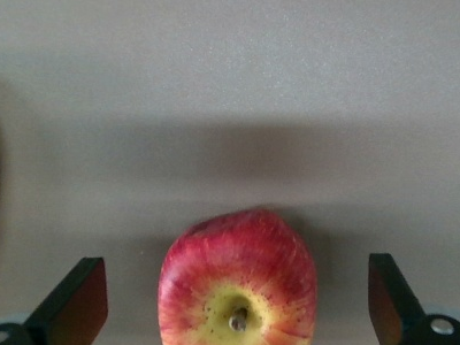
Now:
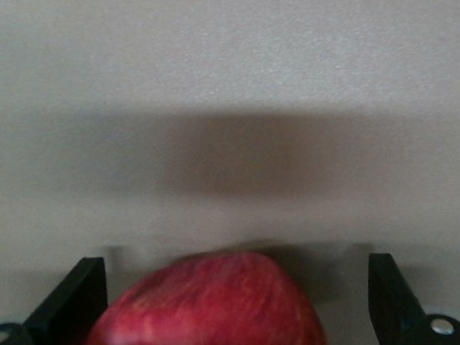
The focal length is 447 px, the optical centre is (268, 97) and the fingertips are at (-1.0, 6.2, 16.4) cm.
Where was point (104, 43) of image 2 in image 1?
[158, 67]
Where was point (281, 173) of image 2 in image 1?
[284, 158]
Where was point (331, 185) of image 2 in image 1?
[319, 167]
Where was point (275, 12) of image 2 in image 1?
[278, 45]
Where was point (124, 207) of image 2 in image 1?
[176, 185]
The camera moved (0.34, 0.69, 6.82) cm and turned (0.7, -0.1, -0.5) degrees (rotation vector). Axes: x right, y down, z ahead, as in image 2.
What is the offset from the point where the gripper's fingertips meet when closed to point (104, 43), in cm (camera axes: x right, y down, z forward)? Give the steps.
In image 1: (158, 67)
Lens distortion: small
Corrected for the turn = (158, 67) rotated by (-0.7, 0.1, 0.5) degrees = (159, 72)
Disparity in x = 159 - 104 = 55 px
Pixels from centre = 159 - 268 = -109 px
Depth = (focal length * move right - pixels from centre * move ahead) / disparity = (447 * 0.34 - (-109) * 6.82) / 55 = (151.98 - (-743.38)) / 55 = 895.36 / 55 = 16.3 cm
Right of the camera = (x - centre x) * depth / focal length = (104 - 268) * 16.3 / 447 = -6.0 cm
Down from the camera = (y - centre y) * depth / focal length = (43 - 97) * 16.3 / 447 = -2.0 cm
From the fingertips = (right, down, depth) - fingertips = (-6.0, -2.0, 16.3) - (-1.0, 6.2, 16.4) = (-5.0, -8.2, -0.1) cm
Between the fingers? no
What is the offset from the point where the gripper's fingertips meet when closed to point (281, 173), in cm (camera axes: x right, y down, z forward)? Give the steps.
In image 1: (284, 158)
Lens distortion: small
Corrected for the turn = (284, 158) rotated by (-0.7, 0.1, 0.5) degrees = (284, 164)
Disparity in y = 164 - 173 = -9 px, too small to triangulate
Estimated depth ~ 15.4 cm
Right of the camera = (x - centre x) * depth / focal length = (281 - 268) * 15.4 / 447 = 0.4 cm
Down from the camera = (y - centre y) * depth / focal length = (173 - 97) * 15.4 / 447 = 2.6 cm
From the fingertips = (right, down, depth) - fingertips = (0.4, 2.6, 15.4) - (-1.0, 6.2, 16.4) = (1.4, -3.6, -1.0) cm
Between the fingers? no
